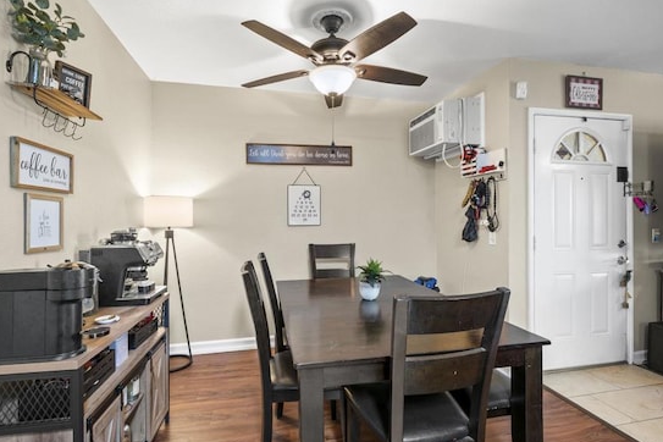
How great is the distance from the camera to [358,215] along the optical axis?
3810 mm

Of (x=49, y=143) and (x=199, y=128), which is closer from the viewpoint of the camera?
(x=49, y=143)

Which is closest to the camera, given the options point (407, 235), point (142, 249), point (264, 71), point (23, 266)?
point (23, 266)

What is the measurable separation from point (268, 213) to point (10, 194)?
7.42 feet

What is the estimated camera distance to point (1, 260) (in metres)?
1.36

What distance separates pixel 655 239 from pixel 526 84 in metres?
1.96

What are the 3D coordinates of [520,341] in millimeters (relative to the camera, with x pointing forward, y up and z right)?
(1428, -498, 783)

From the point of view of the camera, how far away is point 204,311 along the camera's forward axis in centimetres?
340

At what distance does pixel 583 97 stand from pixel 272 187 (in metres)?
2.96

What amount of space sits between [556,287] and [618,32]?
200cm

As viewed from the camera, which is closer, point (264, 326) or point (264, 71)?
point (264, 326)

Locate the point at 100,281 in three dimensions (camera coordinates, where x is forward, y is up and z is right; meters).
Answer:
(1.82, -0.33, -1.25)

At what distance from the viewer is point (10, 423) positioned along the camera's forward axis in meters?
1.13

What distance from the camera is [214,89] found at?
3442mm

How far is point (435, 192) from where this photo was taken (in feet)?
13.2

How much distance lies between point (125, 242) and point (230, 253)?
1466mm

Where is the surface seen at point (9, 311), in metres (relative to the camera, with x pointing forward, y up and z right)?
(1.13, -0.31, -1.09)

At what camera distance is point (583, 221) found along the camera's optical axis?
3011 millimetres

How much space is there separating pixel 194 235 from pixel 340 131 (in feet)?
6.18

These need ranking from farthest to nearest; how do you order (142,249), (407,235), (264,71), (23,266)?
(407,235) > (264,71) > (142,249) > (23,266)

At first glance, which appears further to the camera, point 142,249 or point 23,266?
point 142,249

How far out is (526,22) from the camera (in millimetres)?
2359

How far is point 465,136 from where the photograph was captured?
3.20 m
